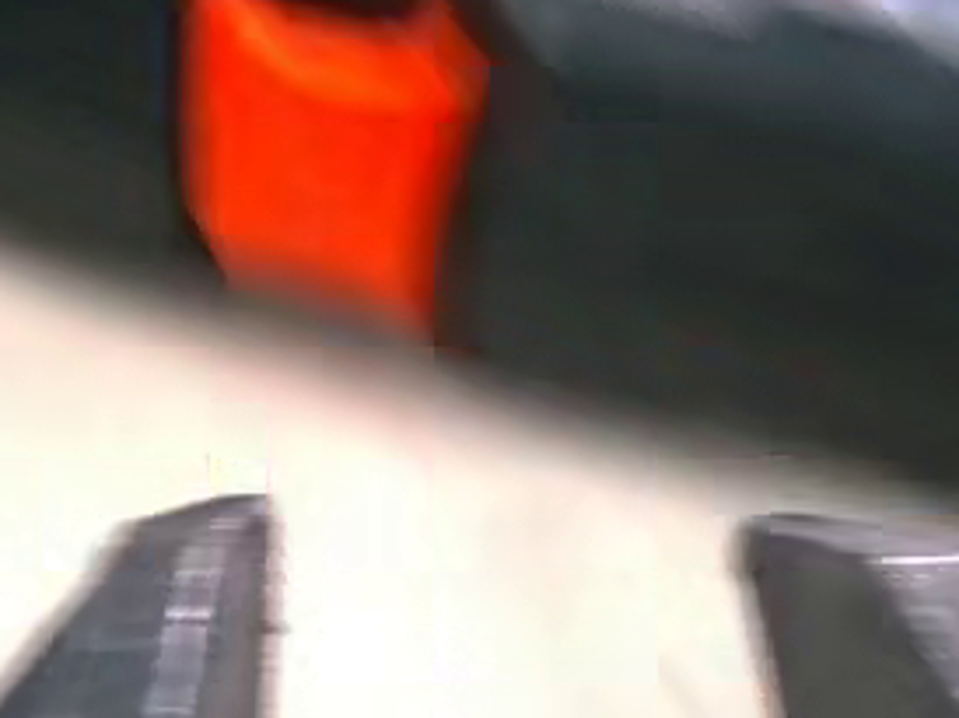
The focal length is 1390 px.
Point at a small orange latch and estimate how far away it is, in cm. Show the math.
Pixel: (330, 120)
Endpoints: (183, 108), (460, 169)
Size in pixels = √((460 − 183)² + (169 − 108)²) = 284 px
True size ≈ 3.3 cm
Distance = focal length × true size ÷ size in pixels = 1390 × 3.3 ÷ 284 = 16.2 cm
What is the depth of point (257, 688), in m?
0.09
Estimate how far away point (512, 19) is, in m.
0.14
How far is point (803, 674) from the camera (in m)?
0.09
